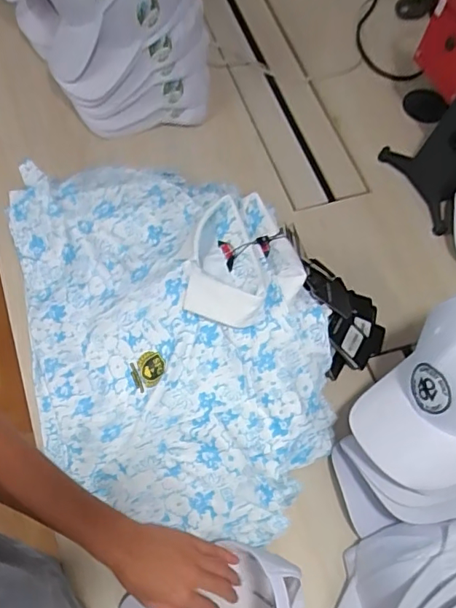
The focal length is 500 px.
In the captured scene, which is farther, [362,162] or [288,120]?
[288,120]

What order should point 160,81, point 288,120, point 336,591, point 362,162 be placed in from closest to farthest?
point 336,591, point 160,81, point 362,162, point 288,120

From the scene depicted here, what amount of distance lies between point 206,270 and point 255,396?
17.1 cm

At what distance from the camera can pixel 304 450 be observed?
683 mm

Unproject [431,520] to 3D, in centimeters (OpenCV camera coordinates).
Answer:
(24.9, 27.2, 60.3)

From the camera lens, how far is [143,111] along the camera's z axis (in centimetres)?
99.1

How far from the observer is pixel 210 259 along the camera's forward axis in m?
0.68

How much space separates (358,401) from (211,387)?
0.19 metres

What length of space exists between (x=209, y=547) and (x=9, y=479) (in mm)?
237

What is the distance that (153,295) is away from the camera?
2.227 feet

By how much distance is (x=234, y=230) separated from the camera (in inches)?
27.39

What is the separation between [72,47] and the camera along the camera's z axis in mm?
953

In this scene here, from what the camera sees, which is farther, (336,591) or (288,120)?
(288,120)

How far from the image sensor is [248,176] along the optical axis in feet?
3.63

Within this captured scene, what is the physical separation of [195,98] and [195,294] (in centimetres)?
49.0

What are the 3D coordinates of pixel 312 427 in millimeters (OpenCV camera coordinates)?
(111, 176, 680)

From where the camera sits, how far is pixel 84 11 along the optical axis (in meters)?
0.88

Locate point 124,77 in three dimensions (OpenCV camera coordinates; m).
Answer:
(-0.178, -0.343, 0.932)

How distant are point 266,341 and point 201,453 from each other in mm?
159

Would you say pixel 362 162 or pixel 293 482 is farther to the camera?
pixel 362 162

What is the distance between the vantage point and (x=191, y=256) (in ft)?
2.23

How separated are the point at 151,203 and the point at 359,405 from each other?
0.42 m

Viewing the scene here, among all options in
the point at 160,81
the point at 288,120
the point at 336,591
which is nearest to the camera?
the point at 336,591
